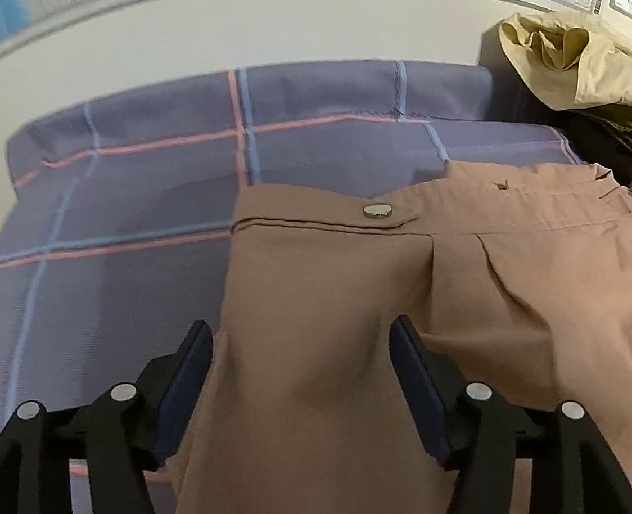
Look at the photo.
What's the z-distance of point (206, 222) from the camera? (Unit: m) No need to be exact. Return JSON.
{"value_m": 0.23}
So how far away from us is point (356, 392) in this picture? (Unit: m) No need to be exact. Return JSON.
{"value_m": 0.12}
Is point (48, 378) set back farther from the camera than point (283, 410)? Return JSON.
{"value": true}
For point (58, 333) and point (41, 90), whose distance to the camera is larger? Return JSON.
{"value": "point (41, 90)"}
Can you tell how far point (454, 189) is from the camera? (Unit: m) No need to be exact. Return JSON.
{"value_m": 0.18}
